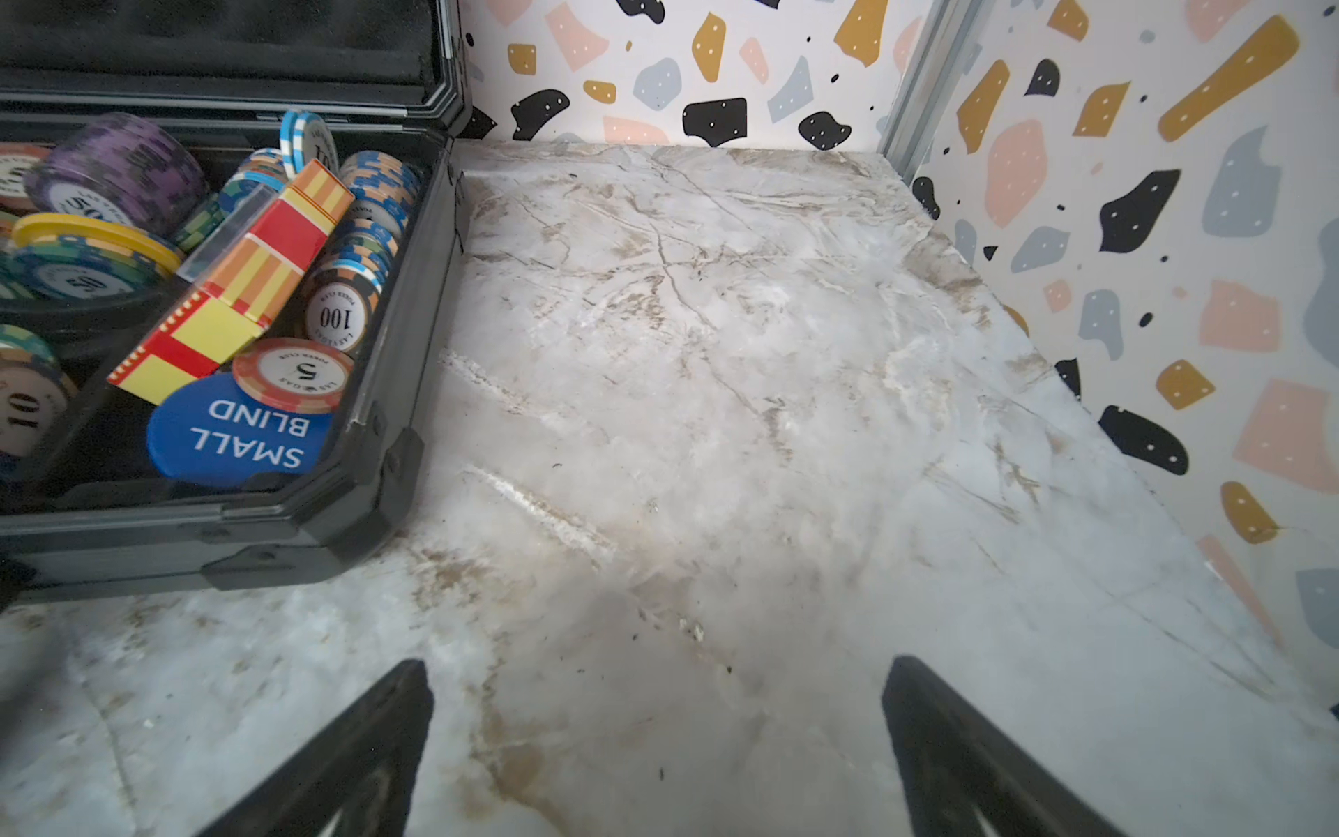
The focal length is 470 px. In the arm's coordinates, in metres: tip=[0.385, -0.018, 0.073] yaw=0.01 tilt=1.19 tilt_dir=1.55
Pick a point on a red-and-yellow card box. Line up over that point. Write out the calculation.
Red-and-yellow card box: pixel (225, 312)
Spot straight below the gripper: (646, 739)
Gap right in the image ≈ -0.143 m
Gap up in the image ≈ 0.097 m
Image right, in the arm's axes = (cos(yaw), sin(yaw)) = (cos(0.01), sin(0.01)) = (1.000, 0.010)
Image up, in the arm's axes = (-sin(yaw), cos(yaw)) = (-0.010, 1.000)
Move = gap right × image right + gap up × image up = -0.143 × (1.000, 0.010) + 0.097 × (-0.010, 1.000) = (-0.144, 0.096) m
Goal = tip + move = (0.385, -0.018) + (-0.144, 0.096) = (0.241, 0.078) m
Distance to move = √((-0.144)² + 0.096²) = 0.173 m
Already lined up (within 0.02 m)? 0.173 ≥ 0.02, so no
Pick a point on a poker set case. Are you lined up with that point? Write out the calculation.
Poker set case: pixel (202, 65)
Spot straight below the gripper: (646, 739)
Gap right in the image ≈ -0.233 m
Gap up in the image ≈ 0.247 m
Image right, in the arm's axes = (cos(yaw), sin(yaw)) = (cos(0.01), sin(0.01)) = (1.000, 0.010)
Image up, in the arm's axes = (-sin(yaw), cos(yaw)) = (-0.010, 1.000)
Move = gap right × image right + gap up × image up = -0.233 × (1.000, 0.010) + 0.247 × (-0.010, 1.000) = (-0.235, 0.245) m
Goal = tip + move = (0.385, -0.018) + (-0.235, 0.245) = (0.150, 0.227) m
Distance to move = √((-0.235)² + 0.245²) = 0.339 m
Lined up (within 0.02 m)? 0.339 ≥ 0.02, so no
